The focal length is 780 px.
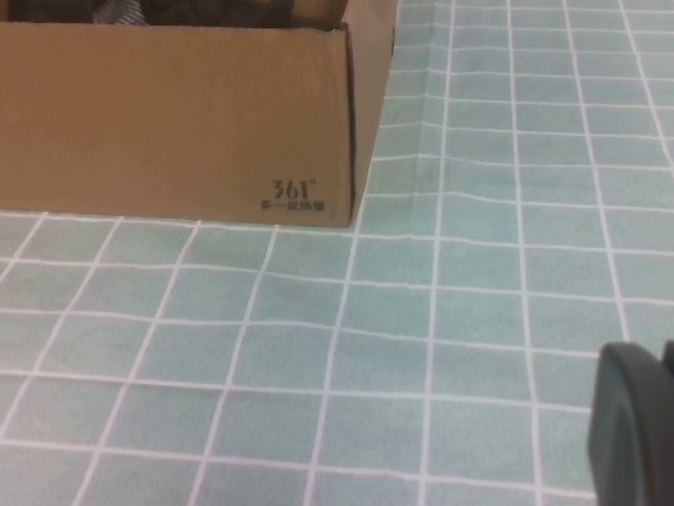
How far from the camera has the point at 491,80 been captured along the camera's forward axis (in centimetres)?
56.1

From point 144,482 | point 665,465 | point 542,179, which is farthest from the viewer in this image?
point 542,179

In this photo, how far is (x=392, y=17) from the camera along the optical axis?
22.13 inches

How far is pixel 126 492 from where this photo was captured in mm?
320

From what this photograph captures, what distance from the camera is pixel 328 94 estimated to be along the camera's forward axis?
1.231 ft

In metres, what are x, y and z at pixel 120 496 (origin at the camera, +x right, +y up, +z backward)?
(-0.087, -0.098, -0.319)

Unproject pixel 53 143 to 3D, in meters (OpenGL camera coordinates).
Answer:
(-0.151, 0.059, -0.425)

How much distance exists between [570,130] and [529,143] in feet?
0.100

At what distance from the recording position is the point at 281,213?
440 mm

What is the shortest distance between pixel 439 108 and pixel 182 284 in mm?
228

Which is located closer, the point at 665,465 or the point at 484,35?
the point at 665,465

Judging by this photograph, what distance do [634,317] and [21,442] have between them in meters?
0.290

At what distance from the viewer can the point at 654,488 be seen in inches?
3.05

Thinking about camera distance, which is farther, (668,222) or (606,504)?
(668,222)

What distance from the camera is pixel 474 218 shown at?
448mm

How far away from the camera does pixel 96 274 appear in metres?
0.430

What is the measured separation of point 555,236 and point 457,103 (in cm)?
15.0
